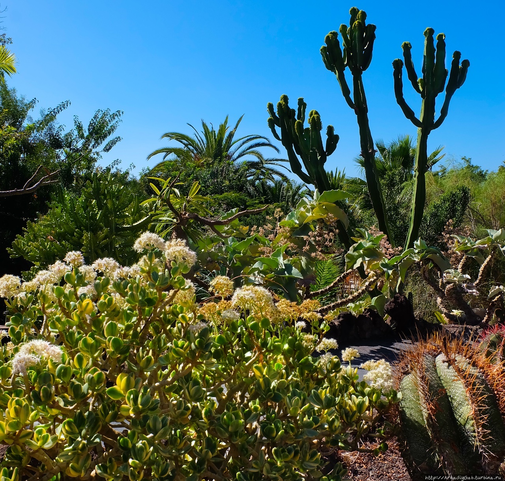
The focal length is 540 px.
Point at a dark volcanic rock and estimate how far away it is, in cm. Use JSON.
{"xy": [359, 326], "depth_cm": 383.6}
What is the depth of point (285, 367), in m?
2.404
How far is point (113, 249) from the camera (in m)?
3.777
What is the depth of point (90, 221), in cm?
381.1
